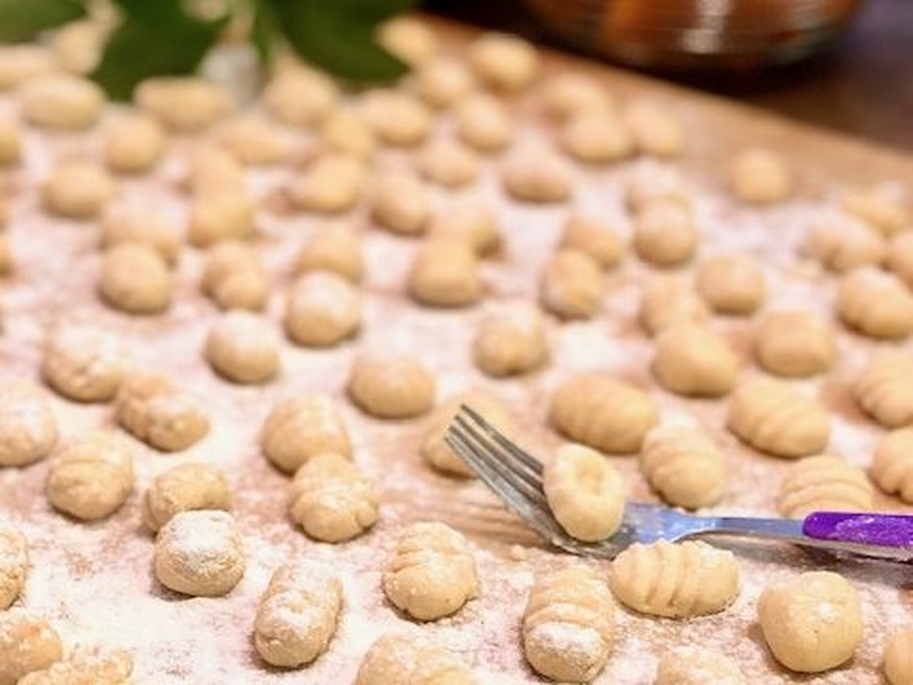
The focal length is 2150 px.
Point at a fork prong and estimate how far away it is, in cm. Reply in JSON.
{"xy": [503, 440], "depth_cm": 52.0}
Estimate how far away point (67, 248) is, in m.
0.62
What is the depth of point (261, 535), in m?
0.51
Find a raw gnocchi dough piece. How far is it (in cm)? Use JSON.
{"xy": [676, 579], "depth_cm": 48.3}
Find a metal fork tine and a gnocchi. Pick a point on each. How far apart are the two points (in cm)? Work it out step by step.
Metal fork tine: pixel (503, 459), depth ~ 51.8 cm
Gnocchi: pixel (430, 571), depth ~ 48.5 cm
Difference in the image plane ~ 2.9 cm
Depth difference = 51.8 - 48.5 = 3.3 cm
Total distance = sqrt(difference in the image plane**2 + depth difference**2) = sqrt(2.9**2 + 3.3**2) = 4.4 cm
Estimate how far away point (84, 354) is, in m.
0.55
